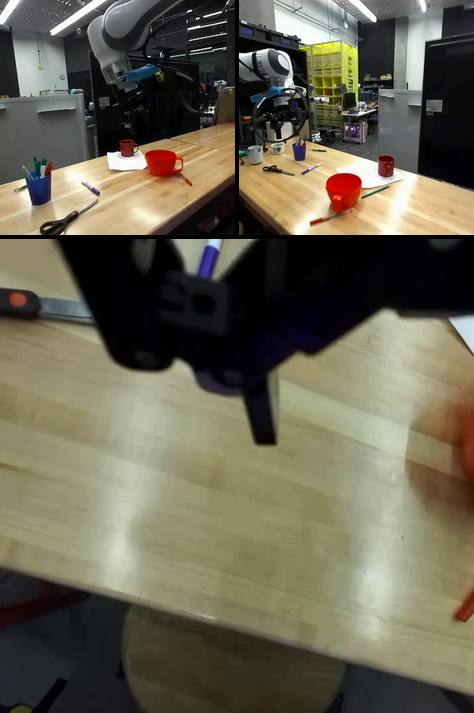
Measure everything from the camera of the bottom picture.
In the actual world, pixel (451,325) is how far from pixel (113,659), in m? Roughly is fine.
About 1.05 m.
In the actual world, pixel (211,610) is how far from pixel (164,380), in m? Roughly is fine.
About 0.16 m.
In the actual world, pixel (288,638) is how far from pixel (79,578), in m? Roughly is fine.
About 0.14 m.
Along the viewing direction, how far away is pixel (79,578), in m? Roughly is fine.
About 0.33 m.
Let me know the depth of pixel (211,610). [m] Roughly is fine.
About 0.33 m.
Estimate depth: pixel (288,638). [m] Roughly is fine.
About 0.33 m.
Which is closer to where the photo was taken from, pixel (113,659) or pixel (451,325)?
Pixel (451,325).
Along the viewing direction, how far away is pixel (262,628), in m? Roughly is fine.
About 0.33 m.
